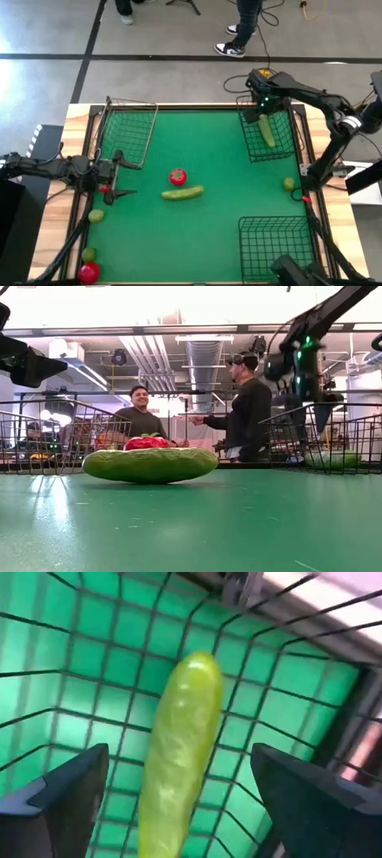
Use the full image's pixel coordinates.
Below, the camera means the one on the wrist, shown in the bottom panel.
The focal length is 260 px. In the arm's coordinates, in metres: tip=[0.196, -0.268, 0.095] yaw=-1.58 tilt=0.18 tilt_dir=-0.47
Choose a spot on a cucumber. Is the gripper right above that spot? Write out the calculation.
Cucumber: pixel (179, 755)
Where the gripper would land: (171, 724)
Gap right in the image ~ 0.006 m
Gap up in the image ~ -0.020 m
Image right, in the arm's axes = (cos(yaw), sin(yaw)) = (cos(-1.58), sin(-1.58)) = (-0.009, -1.000)
Image up, in the arm's axes = (-sin(yaw), cos(yaw)) = (1.000, -0.009)
Move = gap right * image right + gap up * image up = 0.006 * (-0.009, -1.000) + (-0.020) * (1.000, -0.009) = (-0.020, -0.006) m
New position = tip + move = (0.196, -0.268) + (-0.020, -0.006) = (0.176, -0.274) m
Length of the move = sqrt((-0.020)**2 + (-0.006)**2) = 0.021 m
Lined up (within 0.02 m)? 0.021 >= 0.02, so no
